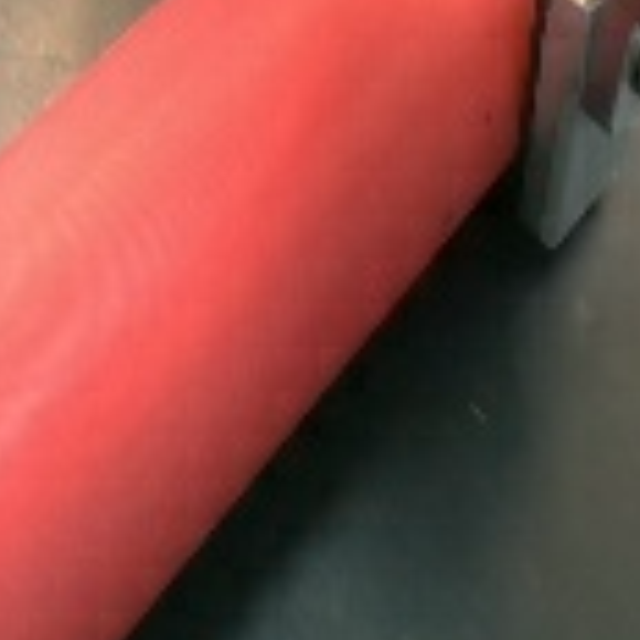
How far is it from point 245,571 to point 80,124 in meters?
0.052

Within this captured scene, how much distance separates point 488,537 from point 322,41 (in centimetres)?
5.7

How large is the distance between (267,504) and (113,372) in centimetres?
3.2

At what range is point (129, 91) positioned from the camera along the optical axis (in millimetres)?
118

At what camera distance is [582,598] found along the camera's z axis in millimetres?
117

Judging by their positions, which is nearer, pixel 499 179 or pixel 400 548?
pixel 400 548

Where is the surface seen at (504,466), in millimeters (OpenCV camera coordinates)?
(27, 16, 126)

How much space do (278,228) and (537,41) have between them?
0.157 ft

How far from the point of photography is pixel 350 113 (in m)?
0.118

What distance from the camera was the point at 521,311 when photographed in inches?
5.29

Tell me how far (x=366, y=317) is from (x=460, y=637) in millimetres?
36

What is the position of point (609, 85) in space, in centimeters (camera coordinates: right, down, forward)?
(4.1, -2.5, 11.8)

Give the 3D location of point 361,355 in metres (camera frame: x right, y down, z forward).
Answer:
(0.007, 0.004, 0.136)

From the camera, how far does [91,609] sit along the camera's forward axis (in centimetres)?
11.2

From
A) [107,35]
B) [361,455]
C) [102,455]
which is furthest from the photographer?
[107,35]

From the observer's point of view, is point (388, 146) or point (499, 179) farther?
point (499, 179)

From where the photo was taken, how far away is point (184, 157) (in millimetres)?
113

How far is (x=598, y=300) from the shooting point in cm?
13.3

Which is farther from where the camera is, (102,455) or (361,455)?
(361,455)

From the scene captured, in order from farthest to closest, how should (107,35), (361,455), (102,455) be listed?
(107,35) → (361,455) → (102,455)

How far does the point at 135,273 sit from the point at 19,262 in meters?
0.014

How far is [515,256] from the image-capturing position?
0.453ft

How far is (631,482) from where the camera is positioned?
0.400ft
